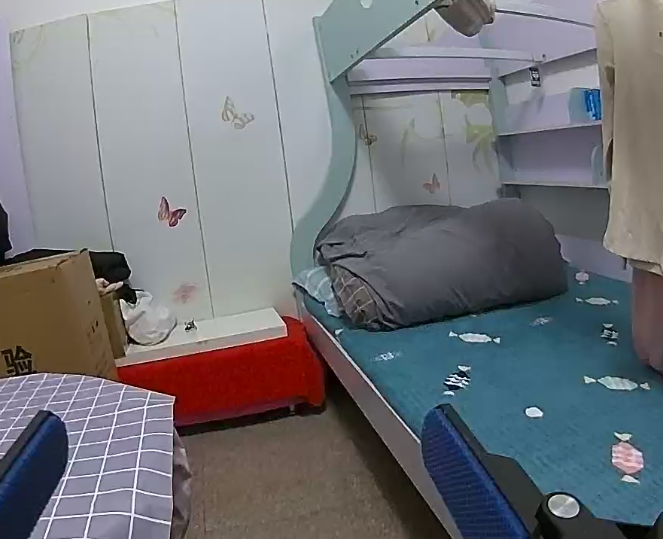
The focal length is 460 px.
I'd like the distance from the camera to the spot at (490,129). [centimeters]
226.0 cm, roughly.

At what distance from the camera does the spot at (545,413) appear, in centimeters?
Maybe 89.3 cm.

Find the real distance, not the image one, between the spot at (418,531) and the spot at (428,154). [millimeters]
Estimated: 1663 mm.

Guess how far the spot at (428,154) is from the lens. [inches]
Roughly 86.0 in.

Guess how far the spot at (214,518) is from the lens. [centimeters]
I'd estimate 124.2 cm.

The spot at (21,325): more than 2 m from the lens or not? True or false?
False

